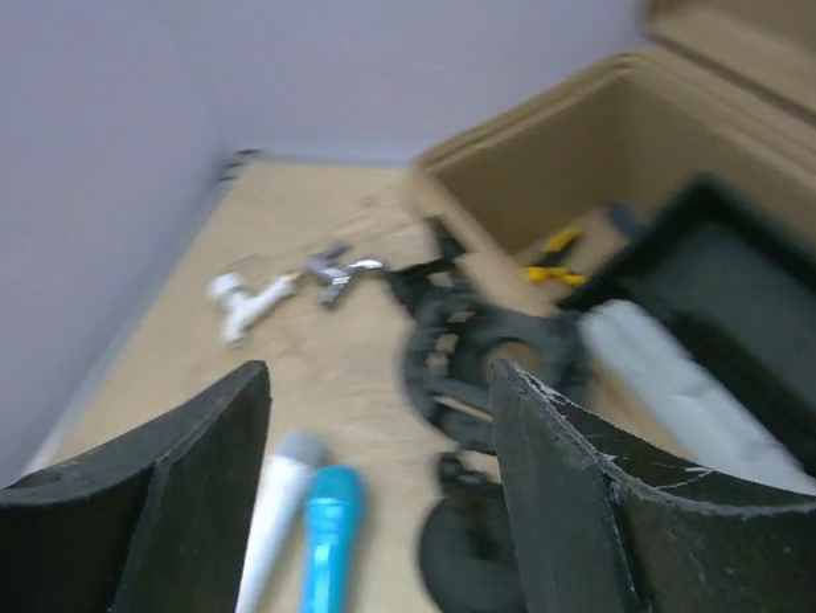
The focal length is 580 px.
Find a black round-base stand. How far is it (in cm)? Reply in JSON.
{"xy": [466, 547], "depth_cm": 44.0}
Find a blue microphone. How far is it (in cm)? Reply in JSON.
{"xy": [333, 513], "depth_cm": 45.5}
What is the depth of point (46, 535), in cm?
5.6
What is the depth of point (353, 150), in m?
0.781
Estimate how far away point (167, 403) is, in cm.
61.5
